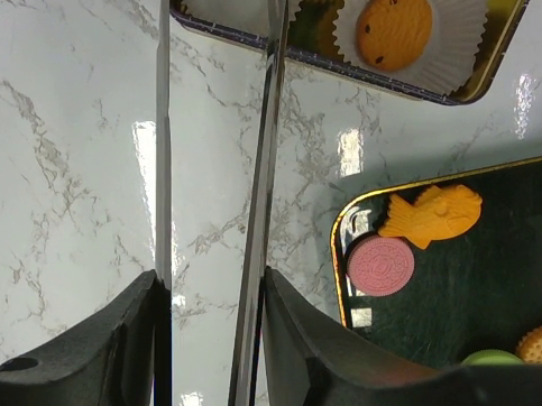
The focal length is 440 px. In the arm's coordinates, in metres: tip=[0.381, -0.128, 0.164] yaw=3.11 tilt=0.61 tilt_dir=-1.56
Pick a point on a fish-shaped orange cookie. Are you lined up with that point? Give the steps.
Fish-shaped orange cookie: at (443, 213)
Spot straight below the gripper: (219, 193)
Offset right in the picture ≈ 0.141 m
Offset up in the picture ≈ -0.010 m
Picture right, in the arm's axes = (cos(yaw), sin(yaw)) = (cos(3.11), sin(3.11)) = (-1.000, 0.032)
Picture up, in the arm's axes = (-sin(yaw), cos(yaw)) = (-0.032, -1.000)
Move = offset right × picture right + offset up × picture up = 0.141 × (-1.000, 0.032) + (-0.010) × (-0.032, -1.000) = (-0.141, 0.015) m
Goal = tip + move = (0.381, -0.128) + (-0.141, 0.015) = (0.240, -0.113) m
Distance to move = √((-0.141)² + 0.015²) = 0.142 m
Lined up (within 0.02 m)? 0.142 ≥ 0.02, so no
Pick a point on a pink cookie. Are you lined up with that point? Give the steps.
Pink cookie: at (380, 264)
Spot straight below the gripper: (219, 193)
Offset right in the picture ≈ 0.110 m
Offset up in the picture ≈ -0.048 m
Picture right, in the arm's axes = (cos(yaw), sin(yaw)) = (cos(3.11), sin(3.11)) = (-1.000, 0.032)
Picture up, in the arm's axes = (-sin(yaw), cos(yaw)) = (-0.032, -1.000)
Move = offset right × picture right + offset up × picture up = 0.110 × (-1.000, 0.032) + (-0.048) × (-0.032, -1.000) = (-0.108, 0.052) m
Goal = tip + move = (0.381, -0.128) + (-0.108, 0.052) = (0.273, -0.076) m
Distance to move = √((-0.108)² + 0.052²) = 0.120 m
Lined up (within 0.02 m)? 0.120 ≥ 0.02, so no
